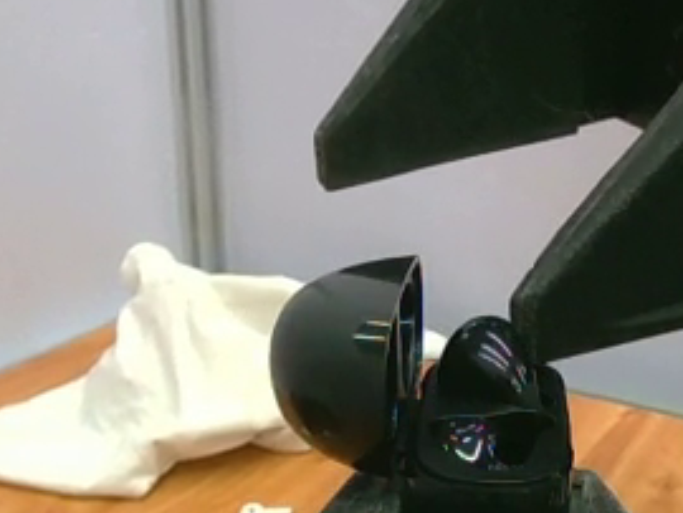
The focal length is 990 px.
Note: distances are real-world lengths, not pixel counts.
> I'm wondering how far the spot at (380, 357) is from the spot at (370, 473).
0.021 metres.
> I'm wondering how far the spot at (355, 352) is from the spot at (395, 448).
0.013 metres.
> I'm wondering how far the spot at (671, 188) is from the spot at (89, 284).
0.818 metres.
